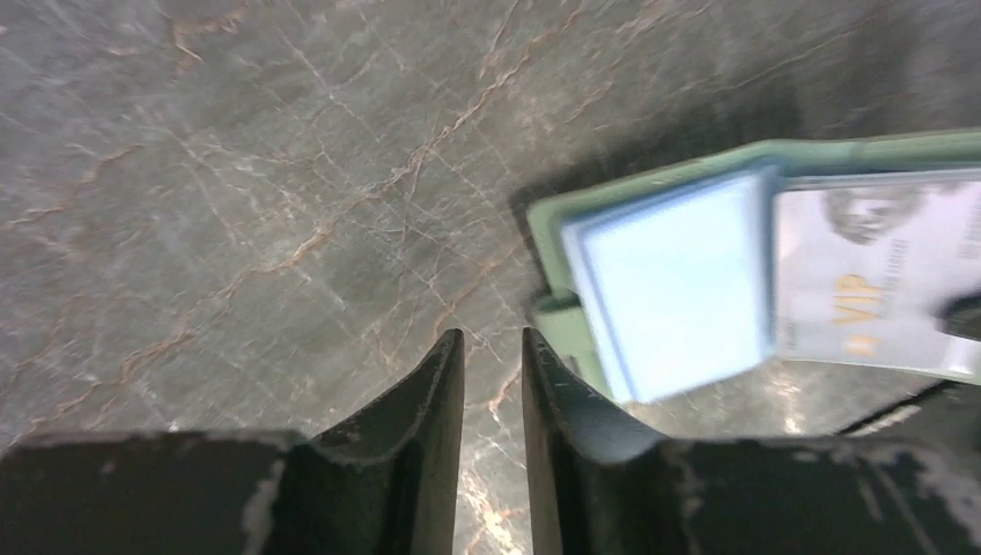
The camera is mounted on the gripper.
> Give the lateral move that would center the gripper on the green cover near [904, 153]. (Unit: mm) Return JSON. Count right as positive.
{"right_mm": 116}
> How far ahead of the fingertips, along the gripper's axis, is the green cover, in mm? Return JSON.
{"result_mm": 35}
